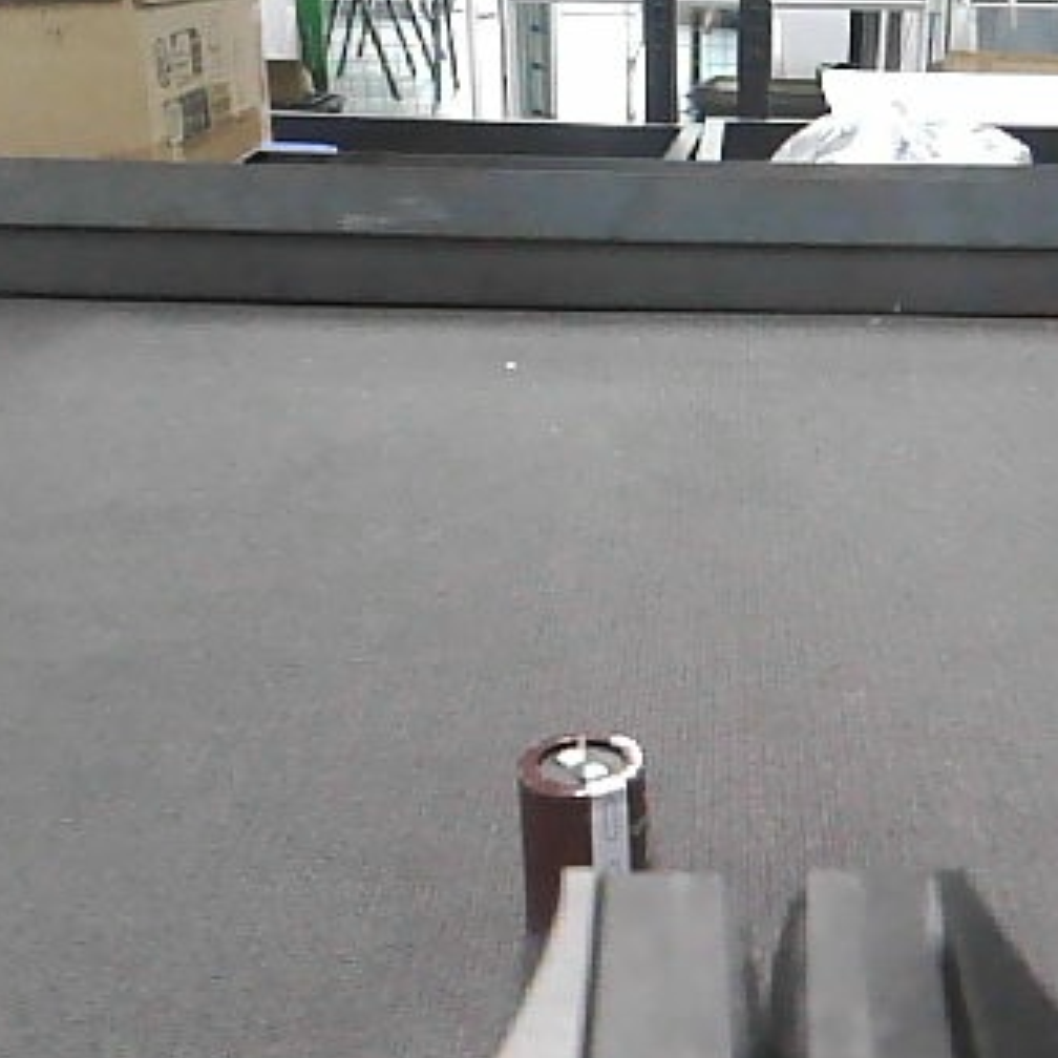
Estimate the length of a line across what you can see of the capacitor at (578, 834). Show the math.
Actual size: about 2.9 cm
Opposite edges: (520, 837), (646, 831)
Apparent size = sqrt((646 - 520)^2 + (837 - 831)^2) = 126 px
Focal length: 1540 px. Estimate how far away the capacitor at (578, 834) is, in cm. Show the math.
Depth = focal length * actual size / apparent size = 1540 * 2.9 / 126 = 35.4 cm
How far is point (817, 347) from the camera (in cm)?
82.9
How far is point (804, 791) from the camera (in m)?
0.427
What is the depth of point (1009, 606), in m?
0.536
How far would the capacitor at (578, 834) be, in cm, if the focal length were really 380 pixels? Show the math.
Depth = focal length * actual size / apparent size = 380 * 2.9 / 126 = 8.7 cm
